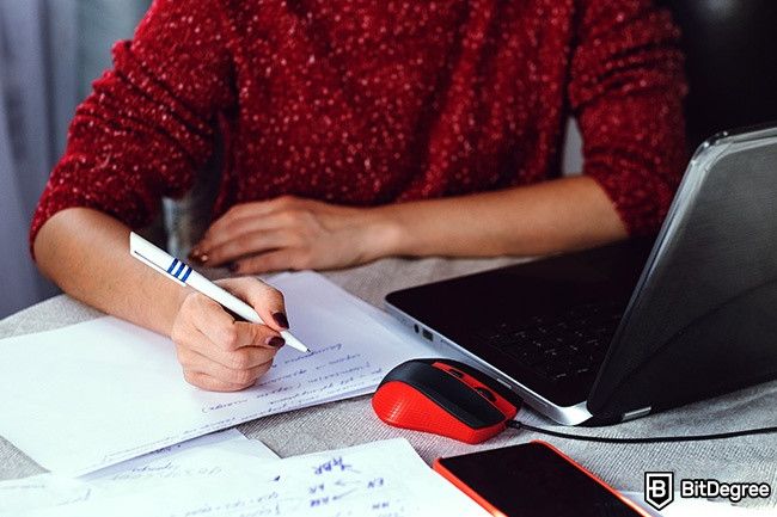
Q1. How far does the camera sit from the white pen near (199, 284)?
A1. about 42.2 in

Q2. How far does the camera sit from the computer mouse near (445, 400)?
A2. about 40.2 in

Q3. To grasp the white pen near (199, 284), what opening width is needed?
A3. about 0.4 in

